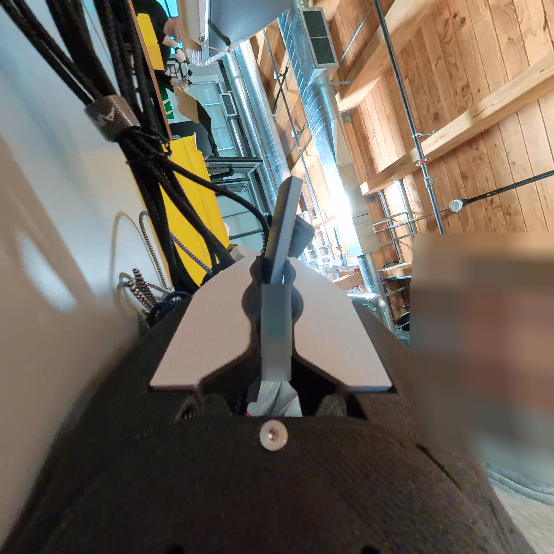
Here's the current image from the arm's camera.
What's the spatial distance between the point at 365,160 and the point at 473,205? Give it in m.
That's roughly 1.669m.
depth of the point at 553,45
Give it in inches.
The depth is 63.6in.
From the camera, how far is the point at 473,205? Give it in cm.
Roughly 237.9cm from the viewpoint.
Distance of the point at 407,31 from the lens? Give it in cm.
Depth: 232.0cm.
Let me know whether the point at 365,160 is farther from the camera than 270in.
no
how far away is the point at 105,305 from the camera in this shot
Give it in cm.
Close to 10.9cm.
